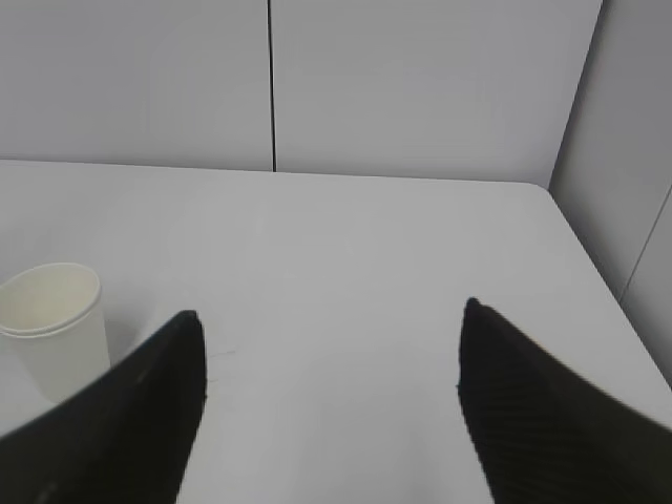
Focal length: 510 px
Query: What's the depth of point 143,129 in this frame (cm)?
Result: roughly 69.0 centimeters
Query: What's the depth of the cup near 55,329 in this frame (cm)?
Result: roughly 34.6 centimeters
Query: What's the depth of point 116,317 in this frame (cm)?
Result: roughly 47.2 centimeters
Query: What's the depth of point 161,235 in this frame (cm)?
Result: roughly 57.9 centimeters
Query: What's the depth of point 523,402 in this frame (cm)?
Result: roughly 8.9 centimeters
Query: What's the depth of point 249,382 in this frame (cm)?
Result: roughly 42.0 centimeters
